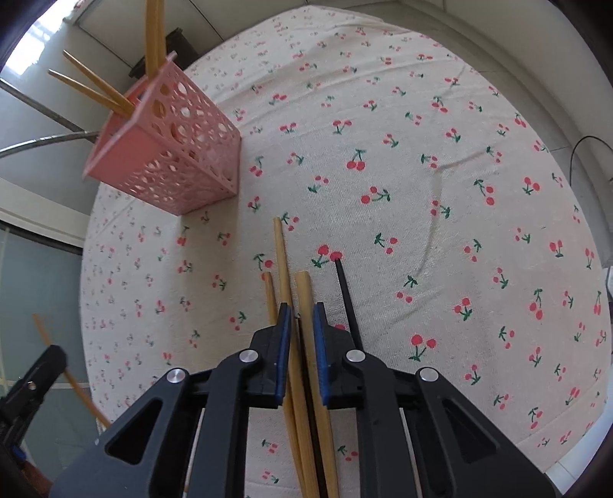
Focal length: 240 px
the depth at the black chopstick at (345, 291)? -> 129mm
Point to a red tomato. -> Not found
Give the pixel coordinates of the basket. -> (172, 153)
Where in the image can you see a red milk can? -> Red milk can not found
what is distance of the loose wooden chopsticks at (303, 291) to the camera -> 135mm
